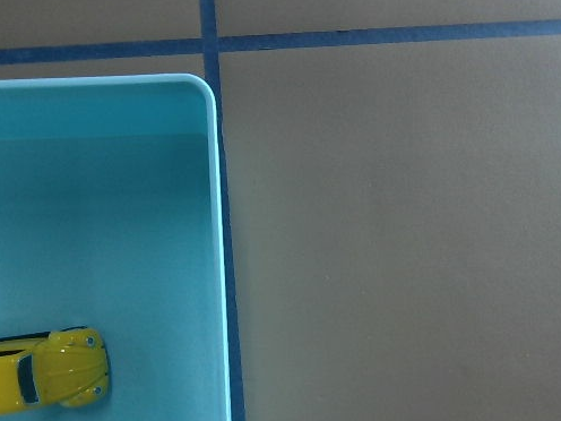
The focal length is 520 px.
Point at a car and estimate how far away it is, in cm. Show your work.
Position in the image: (14, 374)
Edges: (19, 335), (28, 408)
Size in the image = √((28 - 19)² + (408 - 335)²) = 74 px
Physical size ≈ 4.8 cm
Depth = focal length · physical size / size in the image = 520 · 4.8 / 74 = 33.7 cm
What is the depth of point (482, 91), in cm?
36.6
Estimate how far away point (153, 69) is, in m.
0.350
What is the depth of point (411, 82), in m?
0.362
